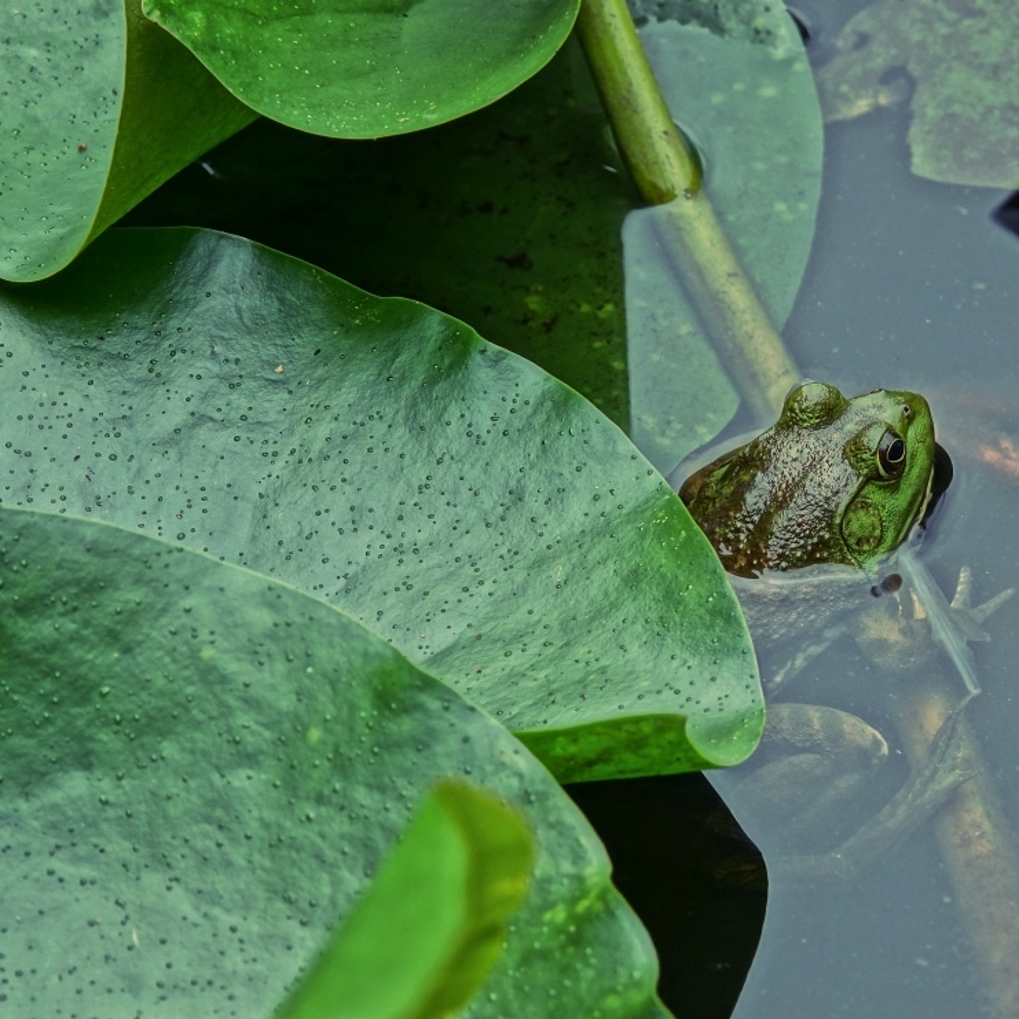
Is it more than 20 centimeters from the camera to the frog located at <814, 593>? yes
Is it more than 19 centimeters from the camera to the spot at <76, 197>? yes
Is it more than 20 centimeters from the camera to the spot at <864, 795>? yes
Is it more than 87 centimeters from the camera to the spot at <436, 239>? no
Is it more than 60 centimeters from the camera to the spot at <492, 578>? no
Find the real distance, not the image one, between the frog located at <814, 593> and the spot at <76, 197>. around 20.7 centimeters
